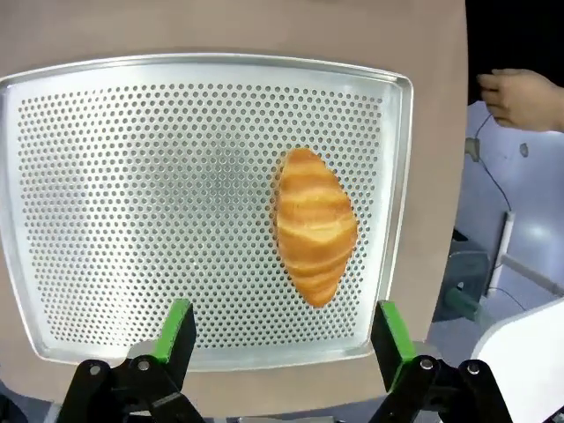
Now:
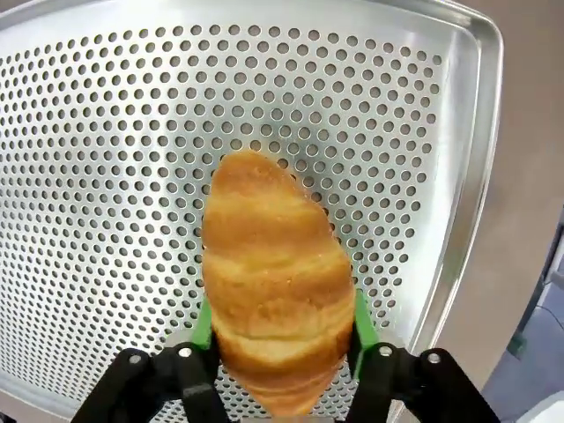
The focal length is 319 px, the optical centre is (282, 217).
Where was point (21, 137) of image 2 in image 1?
[145, 140]
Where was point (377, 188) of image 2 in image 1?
[353, 165]
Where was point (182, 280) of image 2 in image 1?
[253, 223]
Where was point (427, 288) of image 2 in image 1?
[385, 220]
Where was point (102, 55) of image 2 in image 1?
[210, 95]
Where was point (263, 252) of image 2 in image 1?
[315, 187]
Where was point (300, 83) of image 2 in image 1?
[315, 115]
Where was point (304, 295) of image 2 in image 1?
[333, 205]
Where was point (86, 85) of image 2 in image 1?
[199, 112]
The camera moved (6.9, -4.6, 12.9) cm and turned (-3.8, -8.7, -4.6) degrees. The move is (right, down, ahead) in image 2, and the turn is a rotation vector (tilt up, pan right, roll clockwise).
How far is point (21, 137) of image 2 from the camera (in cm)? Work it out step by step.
Match in image 1: (145, 140)
Lens distortion: too large to triangulate
Depth by eye: about 12.5 cm
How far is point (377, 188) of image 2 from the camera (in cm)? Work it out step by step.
Match in image 1: (353, 165)
Lens distortion: small
Corrected for the turn = (353, 165) rotated by (3.8, 8.7, 4.6) degrees = (412, 148)
Parallax in y = 148 - 188 = -40 px
Pixels from centre = 148 - 217 = -69 px
Depth = (focal length * move down - pixels from centre * move ahead) / parallax = (319 * (-4.6) - (-69) * 12.9) / (-40) = (-1467.4 - (-890.1)) / (-40) = -577.3 / (-40) = 14.4 cm
